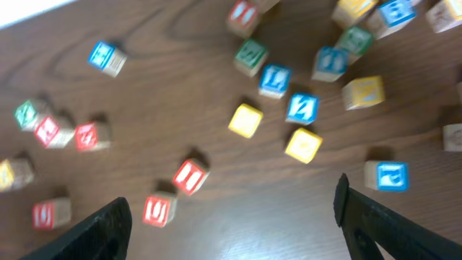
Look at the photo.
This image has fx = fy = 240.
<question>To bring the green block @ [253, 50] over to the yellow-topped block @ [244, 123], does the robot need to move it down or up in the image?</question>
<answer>down</answer>
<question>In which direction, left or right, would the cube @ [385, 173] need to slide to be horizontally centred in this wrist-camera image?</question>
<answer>left</answer>
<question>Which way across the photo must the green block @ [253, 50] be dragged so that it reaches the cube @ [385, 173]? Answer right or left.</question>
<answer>right</answer>
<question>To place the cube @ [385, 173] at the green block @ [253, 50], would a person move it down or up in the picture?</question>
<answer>up</answer>
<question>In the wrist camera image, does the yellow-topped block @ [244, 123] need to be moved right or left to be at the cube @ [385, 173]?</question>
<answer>right</answer>
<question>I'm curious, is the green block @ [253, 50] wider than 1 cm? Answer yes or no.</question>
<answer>Yes</answer>
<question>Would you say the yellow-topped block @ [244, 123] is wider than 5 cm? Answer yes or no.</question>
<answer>No</answer>
